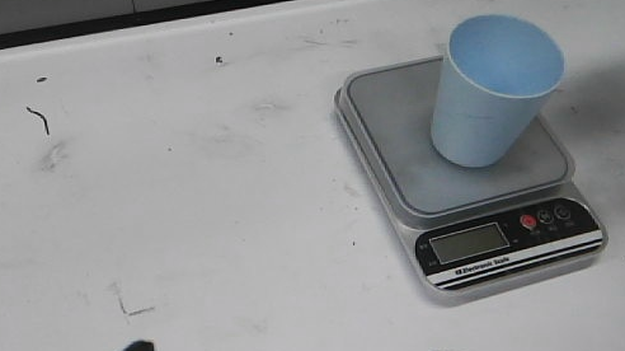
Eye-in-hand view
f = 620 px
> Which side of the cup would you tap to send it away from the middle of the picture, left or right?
left
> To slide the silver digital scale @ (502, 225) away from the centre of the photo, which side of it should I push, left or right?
left
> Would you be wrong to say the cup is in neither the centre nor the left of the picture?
no
